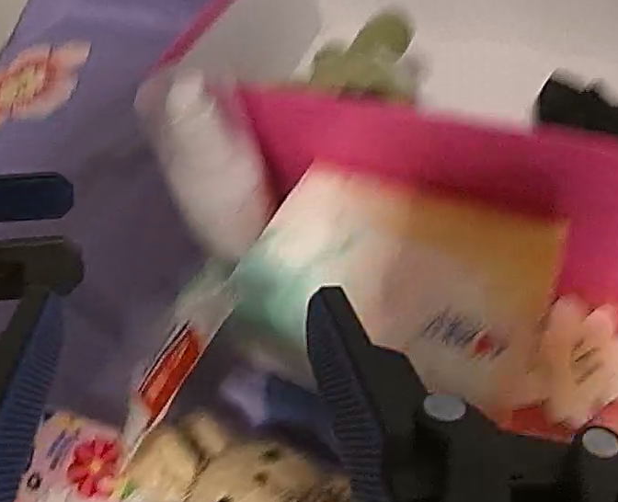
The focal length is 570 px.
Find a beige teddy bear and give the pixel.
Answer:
(268, 501)

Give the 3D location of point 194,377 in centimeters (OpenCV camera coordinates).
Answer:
(-5.3, 6.2, 26.5)

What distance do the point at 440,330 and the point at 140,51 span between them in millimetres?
418

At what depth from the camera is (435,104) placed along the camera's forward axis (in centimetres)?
34.7

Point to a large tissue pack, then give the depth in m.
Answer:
[406, 262], 0.220 m

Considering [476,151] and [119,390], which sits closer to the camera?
[476,151]

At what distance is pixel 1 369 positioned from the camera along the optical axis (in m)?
0.082

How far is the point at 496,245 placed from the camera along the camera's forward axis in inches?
8.61

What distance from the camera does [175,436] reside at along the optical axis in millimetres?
210

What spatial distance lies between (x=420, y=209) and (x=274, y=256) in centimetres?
6.5

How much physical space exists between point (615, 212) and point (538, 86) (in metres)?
0.160

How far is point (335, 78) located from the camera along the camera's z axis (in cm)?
26.8

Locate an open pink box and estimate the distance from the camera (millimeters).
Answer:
(480,170), 223 millimeters

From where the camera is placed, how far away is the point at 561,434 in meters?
0.215

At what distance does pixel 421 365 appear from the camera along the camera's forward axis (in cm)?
19.5

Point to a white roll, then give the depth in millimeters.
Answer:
(213, 161), 242 millimeters

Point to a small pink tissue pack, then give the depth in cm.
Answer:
(80, 464), 21.6 cm

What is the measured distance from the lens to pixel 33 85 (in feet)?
1.619

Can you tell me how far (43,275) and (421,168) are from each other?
0.158 metres

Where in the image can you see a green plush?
(370, 60)

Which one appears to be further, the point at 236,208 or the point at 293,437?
the point at 236,208

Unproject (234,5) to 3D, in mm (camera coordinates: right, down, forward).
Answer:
(-42, -150, 321)

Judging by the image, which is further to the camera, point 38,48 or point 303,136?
point 38,48
